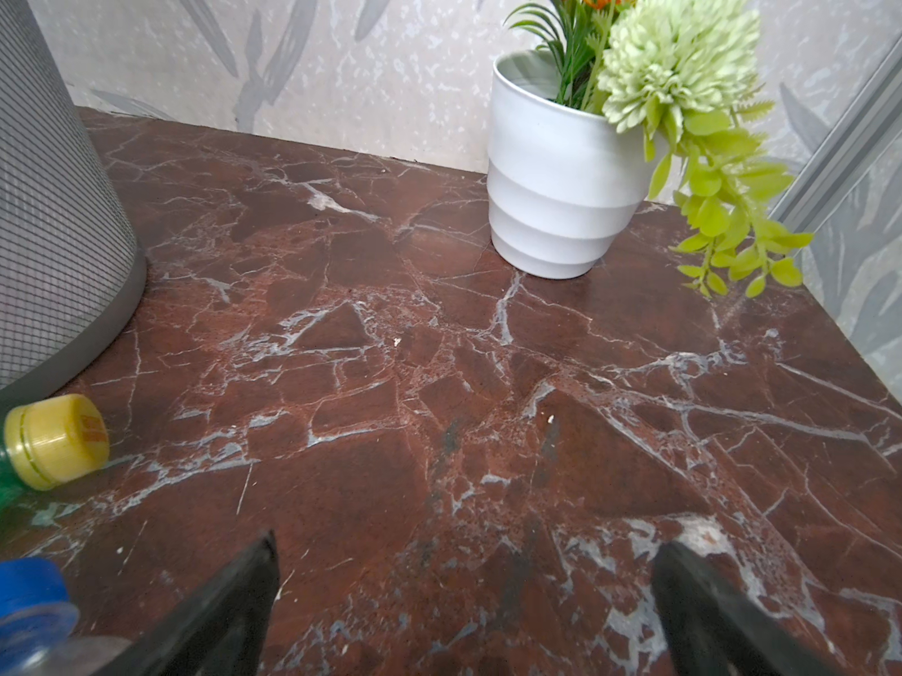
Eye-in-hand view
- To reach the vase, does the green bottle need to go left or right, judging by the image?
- Right.
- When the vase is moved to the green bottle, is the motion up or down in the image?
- Down.
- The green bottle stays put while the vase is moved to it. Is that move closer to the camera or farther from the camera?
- Closer.
